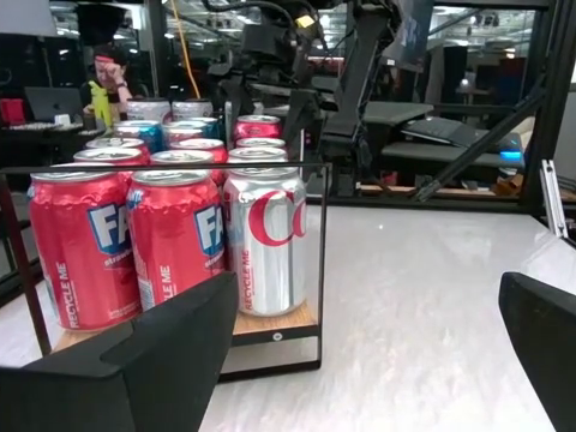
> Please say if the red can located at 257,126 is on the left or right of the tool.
left
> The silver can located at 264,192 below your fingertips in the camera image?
no
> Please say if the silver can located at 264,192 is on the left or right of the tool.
left
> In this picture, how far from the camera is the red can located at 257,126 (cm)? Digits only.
42.7
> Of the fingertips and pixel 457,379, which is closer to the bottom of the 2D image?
pixel 457,379
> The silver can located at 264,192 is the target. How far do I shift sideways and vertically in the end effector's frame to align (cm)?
left by 5.9 / down by 2.2
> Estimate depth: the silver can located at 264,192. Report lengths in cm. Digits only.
28.2
